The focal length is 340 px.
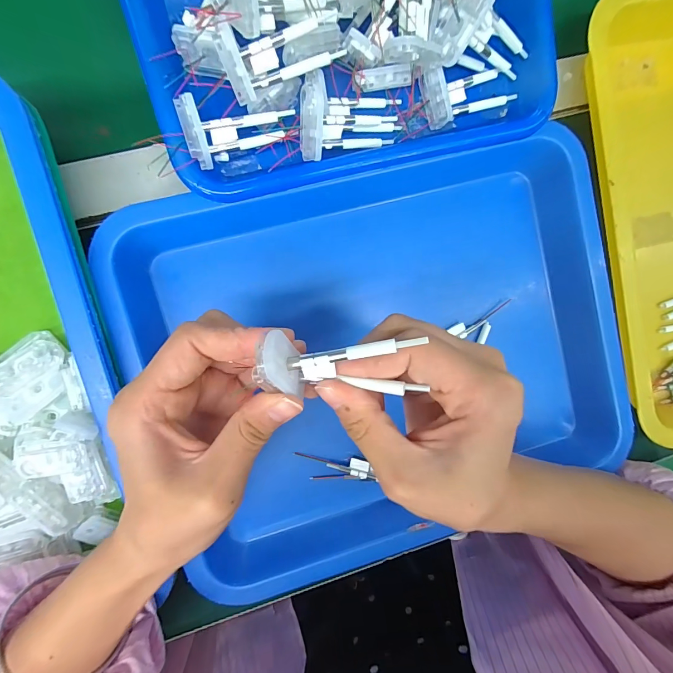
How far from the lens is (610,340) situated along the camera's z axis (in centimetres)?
25.2

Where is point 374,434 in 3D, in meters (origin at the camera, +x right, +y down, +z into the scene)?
(0.016, 0.040, 0.143)

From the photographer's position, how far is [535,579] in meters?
0.227

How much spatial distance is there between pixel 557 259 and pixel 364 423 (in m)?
0.218

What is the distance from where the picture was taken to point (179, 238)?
0.774 feet

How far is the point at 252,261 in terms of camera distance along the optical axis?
0.243m

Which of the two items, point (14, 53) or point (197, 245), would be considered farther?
point (14, 53)

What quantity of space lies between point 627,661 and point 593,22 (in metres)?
0.378

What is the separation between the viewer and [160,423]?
13.5 cm

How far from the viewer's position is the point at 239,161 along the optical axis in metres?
0.226

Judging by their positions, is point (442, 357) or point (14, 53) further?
point (14, 53)

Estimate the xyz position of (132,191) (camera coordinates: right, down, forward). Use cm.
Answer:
(-13.6, -9.6, 22.9)

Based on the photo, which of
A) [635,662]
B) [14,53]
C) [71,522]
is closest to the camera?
[635,662]

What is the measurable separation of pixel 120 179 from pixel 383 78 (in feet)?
0.593

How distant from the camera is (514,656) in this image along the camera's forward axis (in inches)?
7.28

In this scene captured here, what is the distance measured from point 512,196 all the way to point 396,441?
0.224 meters

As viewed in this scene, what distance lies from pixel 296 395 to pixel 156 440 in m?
0.057

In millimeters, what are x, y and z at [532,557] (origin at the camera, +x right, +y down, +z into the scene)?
(138, 156, 243)

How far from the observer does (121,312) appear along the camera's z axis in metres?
0.209

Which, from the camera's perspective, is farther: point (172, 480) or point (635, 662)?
point (635, 662)

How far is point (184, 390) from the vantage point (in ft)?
0.474

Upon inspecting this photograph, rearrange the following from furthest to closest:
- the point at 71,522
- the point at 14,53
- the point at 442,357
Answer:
the point at 14,53
the point at 71,522
the point at 442,357

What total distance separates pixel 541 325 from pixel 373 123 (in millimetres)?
201
